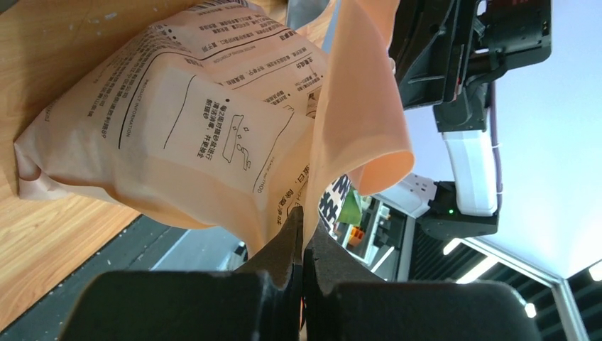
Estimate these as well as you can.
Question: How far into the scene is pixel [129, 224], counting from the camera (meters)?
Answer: 0.325 m

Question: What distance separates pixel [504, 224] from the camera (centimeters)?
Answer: 88.0 cm

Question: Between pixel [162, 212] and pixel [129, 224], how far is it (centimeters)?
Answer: 17.0 cm

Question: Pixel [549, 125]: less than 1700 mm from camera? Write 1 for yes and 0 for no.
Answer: 1

